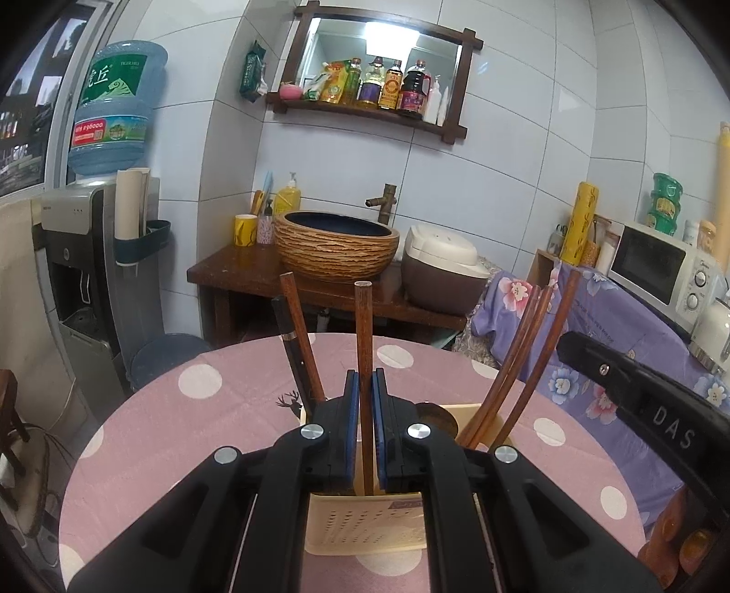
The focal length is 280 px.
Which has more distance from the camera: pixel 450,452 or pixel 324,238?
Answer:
pixel 324,238
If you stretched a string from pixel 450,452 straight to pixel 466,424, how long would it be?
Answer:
15.0 centimetres
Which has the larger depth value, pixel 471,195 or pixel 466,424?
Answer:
pixel 471,195
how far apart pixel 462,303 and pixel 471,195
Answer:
58.1 centimetres
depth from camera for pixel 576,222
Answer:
85.8 centimetres
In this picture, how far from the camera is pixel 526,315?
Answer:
18.9 centimetres
